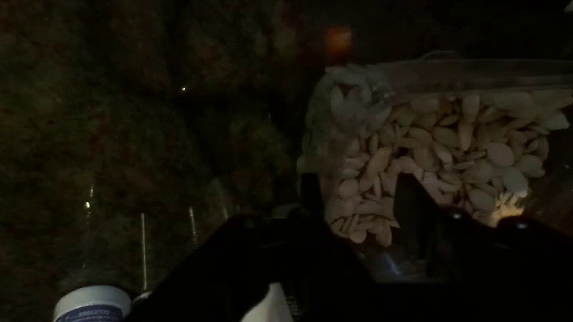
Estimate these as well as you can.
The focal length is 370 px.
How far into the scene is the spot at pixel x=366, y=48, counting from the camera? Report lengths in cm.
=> 19.7 centimetres
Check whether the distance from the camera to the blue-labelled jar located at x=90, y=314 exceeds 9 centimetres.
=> Yes
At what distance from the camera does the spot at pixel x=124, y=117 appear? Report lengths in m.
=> 0.179 metres
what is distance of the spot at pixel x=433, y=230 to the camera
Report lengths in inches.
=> 5.0 inches
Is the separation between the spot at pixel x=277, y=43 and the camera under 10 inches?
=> Yes
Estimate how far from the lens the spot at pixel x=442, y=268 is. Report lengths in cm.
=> 11.5 centimetres
